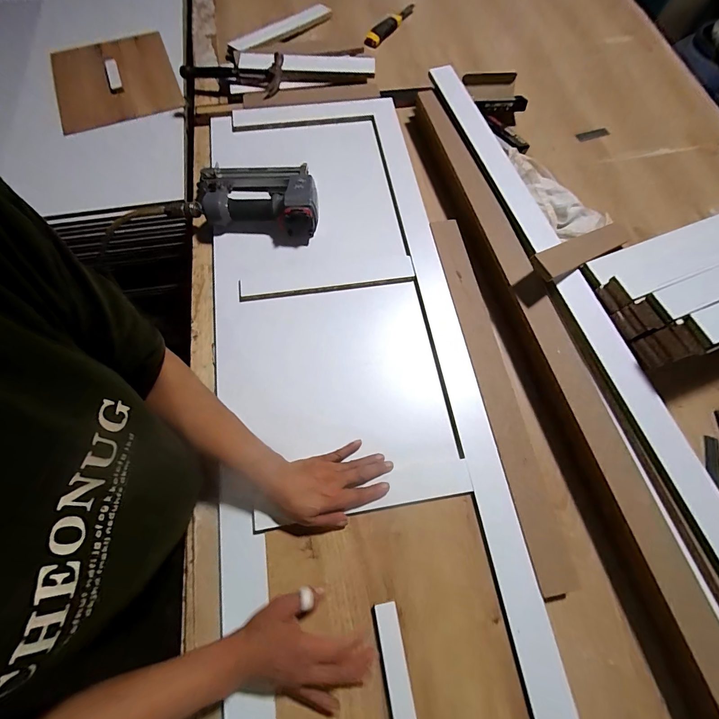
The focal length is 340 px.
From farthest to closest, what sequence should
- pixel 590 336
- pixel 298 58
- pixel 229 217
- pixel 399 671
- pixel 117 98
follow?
1. pixel 117 98
2. pixel 298 58
3. pixel 229 217
4. pixel 590 336
5. pixel 399 671

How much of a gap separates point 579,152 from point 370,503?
2.846 feet

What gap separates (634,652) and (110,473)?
62.6 cm

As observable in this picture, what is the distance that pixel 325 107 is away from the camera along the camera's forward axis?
750mm

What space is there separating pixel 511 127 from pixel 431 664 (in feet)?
3.315

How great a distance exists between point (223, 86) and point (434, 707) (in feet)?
3.818

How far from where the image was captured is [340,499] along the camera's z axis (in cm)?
43.4

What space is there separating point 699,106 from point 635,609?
41.96 inches

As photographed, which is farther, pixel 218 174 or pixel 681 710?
pixel 218 174

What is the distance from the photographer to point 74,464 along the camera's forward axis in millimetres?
223

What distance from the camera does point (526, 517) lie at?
46.4 centimetres

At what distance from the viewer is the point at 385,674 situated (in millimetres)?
397

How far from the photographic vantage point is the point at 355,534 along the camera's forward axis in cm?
45.6

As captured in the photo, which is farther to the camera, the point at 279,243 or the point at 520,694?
the point at 279,243

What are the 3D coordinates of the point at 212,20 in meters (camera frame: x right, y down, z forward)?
(-0.380, -0.876, 0.874)

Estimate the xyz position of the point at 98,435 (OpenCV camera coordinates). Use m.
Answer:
(-0.182, 0.053, 0.236)

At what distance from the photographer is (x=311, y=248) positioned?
25.03 inches

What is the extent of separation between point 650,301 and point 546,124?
1.821 ft

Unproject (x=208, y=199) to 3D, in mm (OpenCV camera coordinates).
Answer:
(-266, -282, 598)

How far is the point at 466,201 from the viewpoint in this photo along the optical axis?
627 mm

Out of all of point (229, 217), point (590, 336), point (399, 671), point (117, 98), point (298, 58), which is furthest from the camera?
point (117, 98)

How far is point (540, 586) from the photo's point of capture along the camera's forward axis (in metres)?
0.434

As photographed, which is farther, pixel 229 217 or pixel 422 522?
pixel 229 217
